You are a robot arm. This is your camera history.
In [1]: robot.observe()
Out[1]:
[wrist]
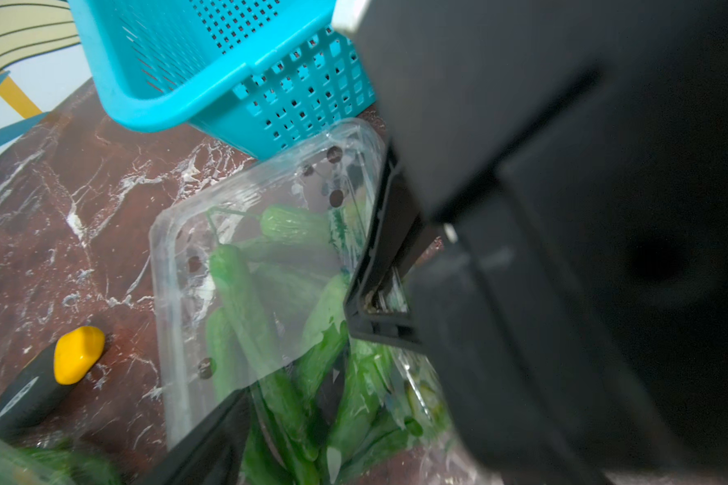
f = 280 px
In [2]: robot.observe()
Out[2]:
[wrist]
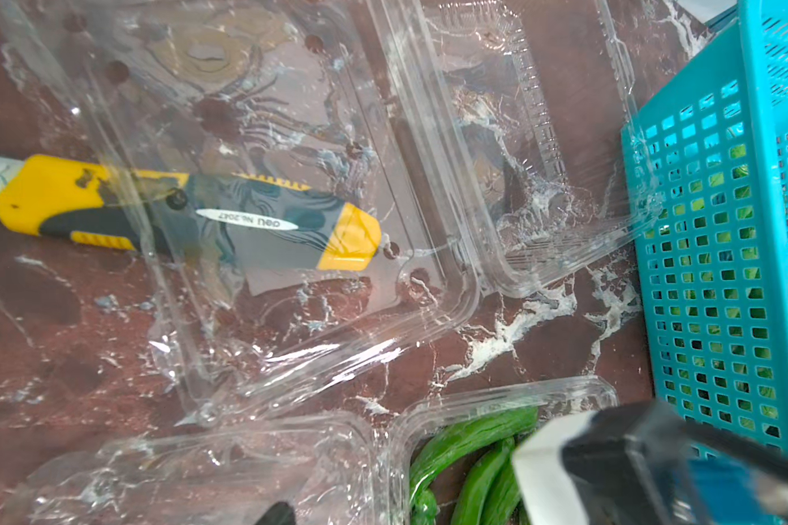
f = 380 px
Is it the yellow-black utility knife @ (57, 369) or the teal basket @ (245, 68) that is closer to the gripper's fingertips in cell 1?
teal basket

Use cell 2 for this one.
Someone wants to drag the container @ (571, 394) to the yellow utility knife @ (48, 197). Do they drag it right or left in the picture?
left

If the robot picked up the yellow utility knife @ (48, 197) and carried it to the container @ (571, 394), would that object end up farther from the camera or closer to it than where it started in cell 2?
farther

